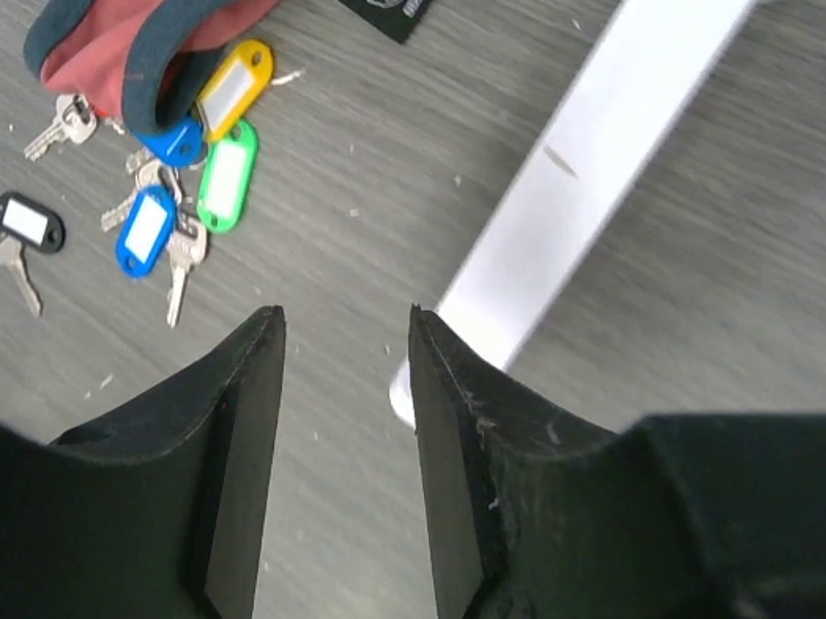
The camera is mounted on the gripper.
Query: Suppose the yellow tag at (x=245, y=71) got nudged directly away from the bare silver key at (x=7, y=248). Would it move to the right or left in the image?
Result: right
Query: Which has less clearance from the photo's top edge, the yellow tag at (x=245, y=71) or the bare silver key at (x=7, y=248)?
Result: the yellow tag
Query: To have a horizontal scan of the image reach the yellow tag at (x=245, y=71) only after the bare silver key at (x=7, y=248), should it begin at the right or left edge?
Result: left
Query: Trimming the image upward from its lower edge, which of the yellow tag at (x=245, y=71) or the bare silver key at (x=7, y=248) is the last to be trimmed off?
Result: the yellow tag
